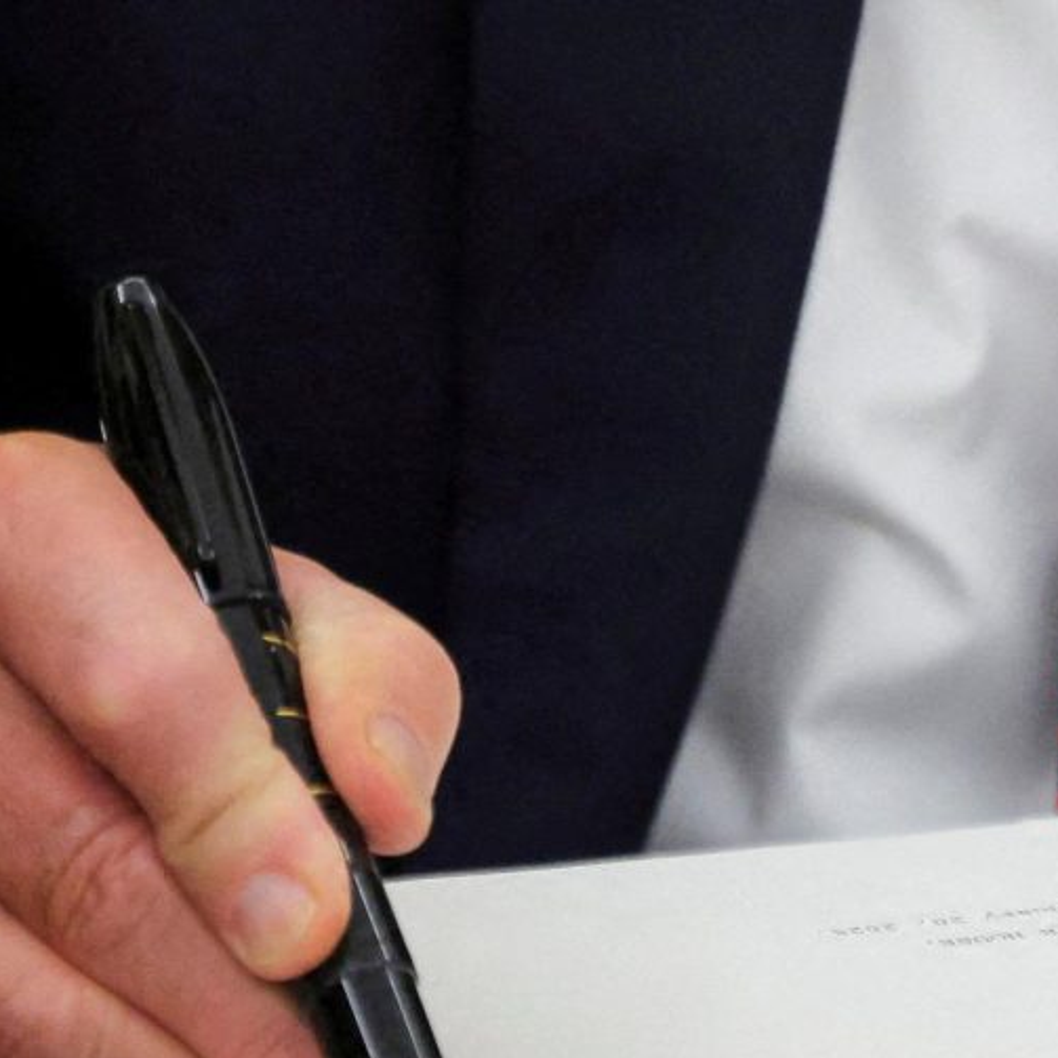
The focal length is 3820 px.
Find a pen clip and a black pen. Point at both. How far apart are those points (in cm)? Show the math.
Pen clip: at (179, 442), depth ≈ 49.1 cm
Black pen: at (255, 619), depth ≈ 47.7 cm
Offset in the image plane ≈ 2.6 cm
Depth offset = 49.1 - 47.7 = 1.4 cm
Straight-line distance = √(offset in the image plane² + depth offset²) = √(2.6² + 1.4²) = 3.0 cm
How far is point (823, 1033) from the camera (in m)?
0.484
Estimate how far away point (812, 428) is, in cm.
68.0
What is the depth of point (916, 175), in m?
0.671
